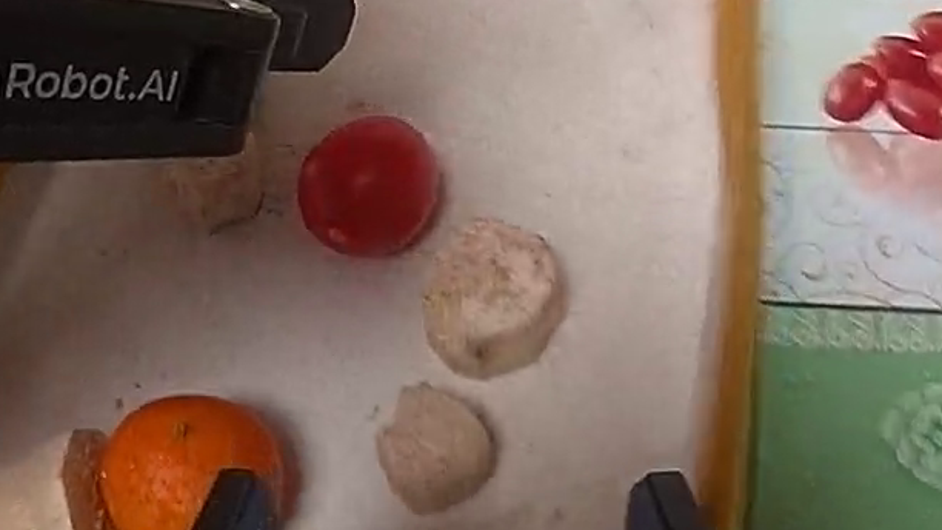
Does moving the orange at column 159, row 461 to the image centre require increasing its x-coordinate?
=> yes
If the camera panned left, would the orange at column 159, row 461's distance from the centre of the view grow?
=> no
